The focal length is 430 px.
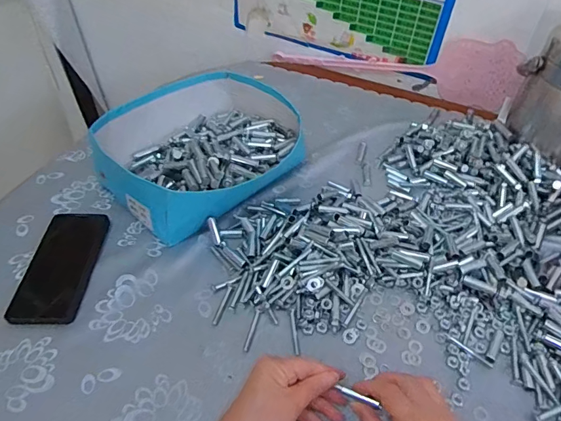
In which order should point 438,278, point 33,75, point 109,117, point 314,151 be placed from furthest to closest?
1. point 33,75
2. point 314,151
3. point 109,117
4. point 438,278

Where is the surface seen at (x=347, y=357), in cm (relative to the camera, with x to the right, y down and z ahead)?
(7.7, 16.7, 48.7)

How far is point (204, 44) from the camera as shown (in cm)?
111.1

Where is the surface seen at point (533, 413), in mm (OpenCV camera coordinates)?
(266, 213, 441)

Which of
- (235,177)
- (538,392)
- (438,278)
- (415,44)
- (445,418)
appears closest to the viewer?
(445,418)

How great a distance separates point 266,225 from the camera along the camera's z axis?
593 millimetres

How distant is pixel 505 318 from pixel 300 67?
70.8 centimetres

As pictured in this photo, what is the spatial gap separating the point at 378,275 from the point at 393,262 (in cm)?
2.5

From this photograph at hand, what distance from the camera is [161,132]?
72.9 centimetres

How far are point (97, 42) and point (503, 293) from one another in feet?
3.901

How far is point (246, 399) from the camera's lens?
1.274 ft

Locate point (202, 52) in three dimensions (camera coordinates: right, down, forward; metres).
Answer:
(-0.201, -0.413, 1.125)

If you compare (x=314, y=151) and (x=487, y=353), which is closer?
(x=487, y=353)

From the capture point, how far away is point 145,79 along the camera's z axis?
4.007ft

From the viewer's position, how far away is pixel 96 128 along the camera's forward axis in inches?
25.22

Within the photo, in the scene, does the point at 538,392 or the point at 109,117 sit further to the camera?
the point at 109,117

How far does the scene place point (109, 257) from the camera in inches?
22.79

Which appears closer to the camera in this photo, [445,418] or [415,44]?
[445,418]

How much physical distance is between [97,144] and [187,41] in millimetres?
599

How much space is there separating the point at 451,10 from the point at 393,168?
1.092ft

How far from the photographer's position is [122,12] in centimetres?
114.5

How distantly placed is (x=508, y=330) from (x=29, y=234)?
2.074 feet

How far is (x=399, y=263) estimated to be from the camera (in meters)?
0.545
